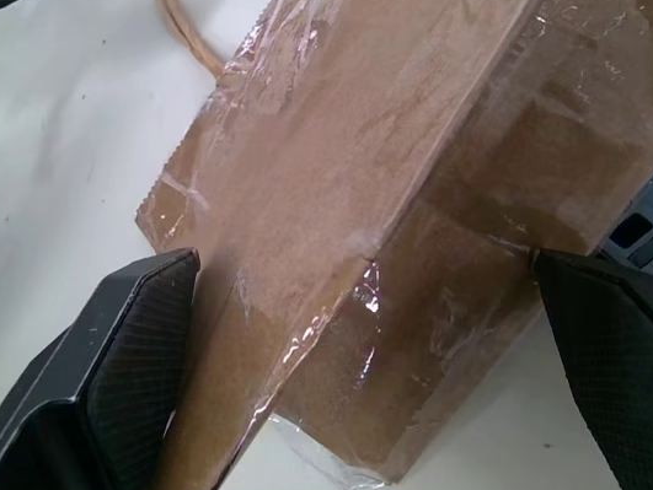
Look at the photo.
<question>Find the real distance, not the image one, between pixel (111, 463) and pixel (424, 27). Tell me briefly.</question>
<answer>The straight-line distance between pixel (111, 463) and pixel (424, 27) is 8 centimeters.</answer>
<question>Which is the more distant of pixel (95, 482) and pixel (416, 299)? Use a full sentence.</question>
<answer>In terms of distance to the camera, between pixel (95, 482) and pixel (416, 299) the larger belongs to pixel (416, 299).</answer>
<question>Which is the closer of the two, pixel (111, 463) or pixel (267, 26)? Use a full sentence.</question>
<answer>Of pixel (111, 463) and pixel (267, 26), the lower depth value goes to pixel (111, 463).</answer>
